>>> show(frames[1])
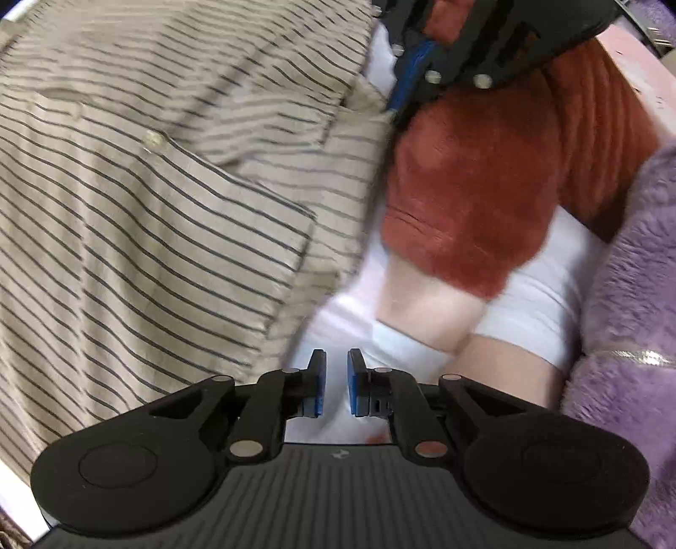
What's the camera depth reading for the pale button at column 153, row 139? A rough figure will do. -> 177 mm.
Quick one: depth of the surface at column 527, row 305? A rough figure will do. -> 171 mm.
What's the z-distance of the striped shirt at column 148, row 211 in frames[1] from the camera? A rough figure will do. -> 168 mm.
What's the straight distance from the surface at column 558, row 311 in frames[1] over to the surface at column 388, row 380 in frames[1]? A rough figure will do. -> 143 mm.
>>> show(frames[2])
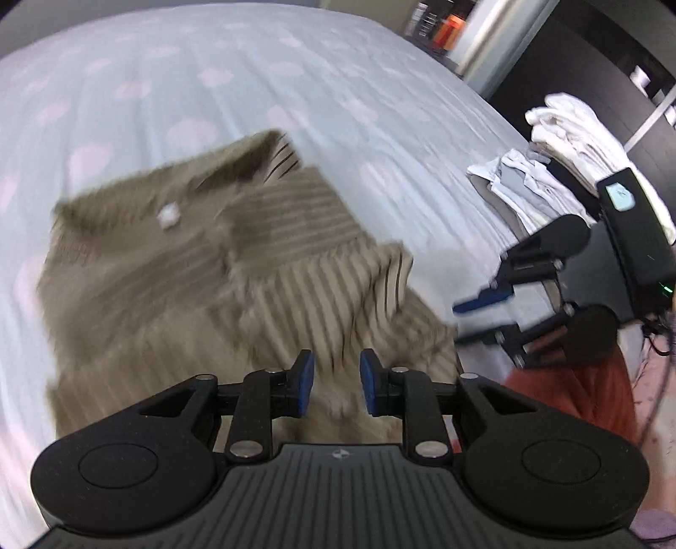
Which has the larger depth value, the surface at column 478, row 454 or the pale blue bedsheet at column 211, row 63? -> The pale blue bedsheet at column 211, row 63.
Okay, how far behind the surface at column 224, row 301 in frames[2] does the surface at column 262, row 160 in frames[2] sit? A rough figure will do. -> 86 mm.
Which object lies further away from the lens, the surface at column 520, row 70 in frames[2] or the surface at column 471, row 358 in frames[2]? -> The surface at column 520, row 70 in frames[2].
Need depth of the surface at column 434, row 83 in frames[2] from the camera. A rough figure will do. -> 672 mm.
